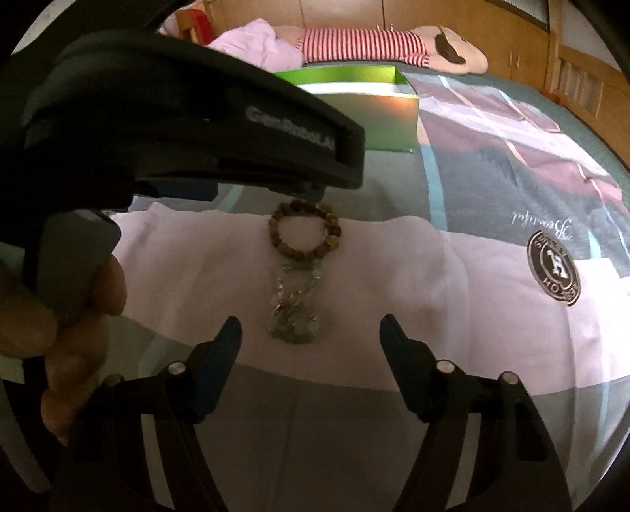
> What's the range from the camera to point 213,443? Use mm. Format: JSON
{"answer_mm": 106}
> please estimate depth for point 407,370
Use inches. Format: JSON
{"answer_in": 3.2}
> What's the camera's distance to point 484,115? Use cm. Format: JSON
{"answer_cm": 33.7}
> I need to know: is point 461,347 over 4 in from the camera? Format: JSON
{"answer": true}
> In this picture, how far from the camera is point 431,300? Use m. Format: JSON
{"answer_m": 0.148}
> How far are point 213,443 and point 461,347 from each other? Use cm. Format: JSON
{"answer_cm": 16.5}
